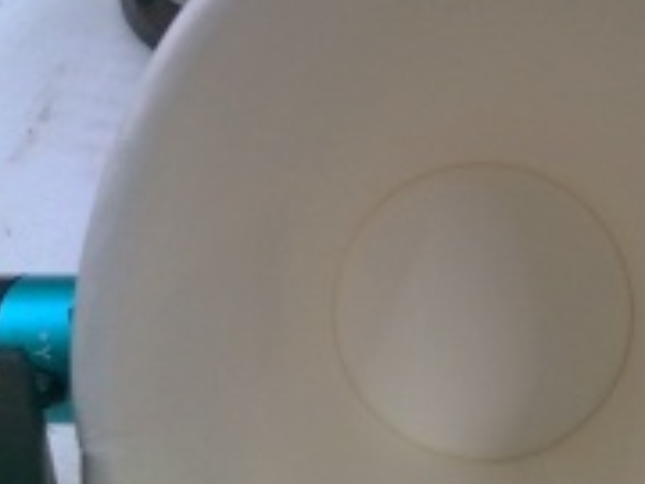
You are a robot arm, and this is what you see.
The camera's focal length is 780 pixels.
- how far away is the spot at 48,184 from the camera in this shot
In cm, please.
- Depth: 26.9cm.
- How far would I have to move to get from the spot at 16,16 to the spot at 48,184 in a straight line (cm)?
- approx 8.8cm
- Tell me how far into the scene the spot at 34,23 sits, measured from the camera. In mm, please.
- It's roughly 313mm from the lens.
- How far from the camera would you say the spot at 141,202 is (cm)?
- Looks like 7.3cm.
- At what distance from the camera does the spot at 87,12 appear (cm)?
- Close to 31.7cm.
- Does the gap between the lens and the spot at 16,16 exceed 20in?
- no
